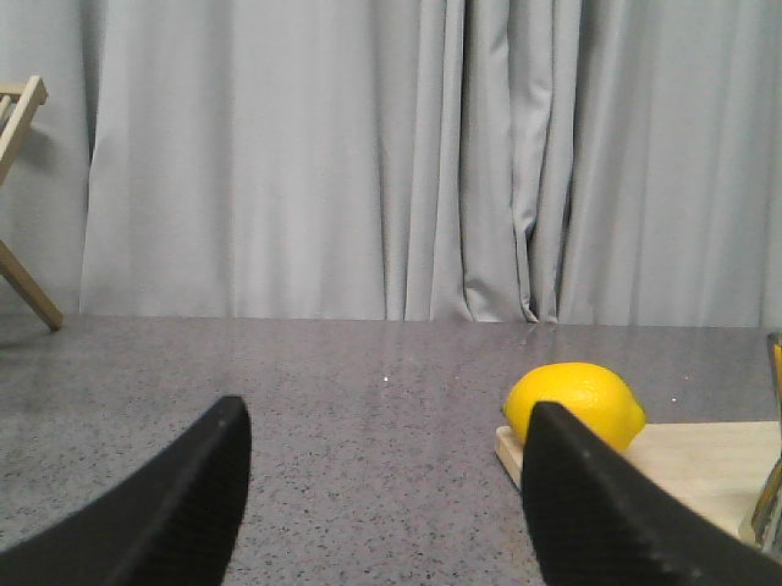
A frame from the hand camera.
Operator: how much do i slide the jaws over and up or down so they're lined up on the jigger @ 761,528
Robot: Right: 20.8 cm, then down: 18.2 cm.
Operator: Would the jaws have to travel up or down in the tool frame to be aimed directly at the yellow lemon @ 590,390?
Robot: Down.
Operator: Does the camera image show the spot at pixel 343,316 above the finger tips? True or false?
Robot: True.
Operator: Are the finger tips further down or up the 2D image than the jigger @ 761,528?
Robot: Up.
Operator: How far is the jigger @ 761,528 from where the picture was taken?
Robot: 33.7 cm.
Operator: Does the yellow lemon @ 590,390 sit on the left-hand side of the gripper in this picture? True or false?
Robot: False.
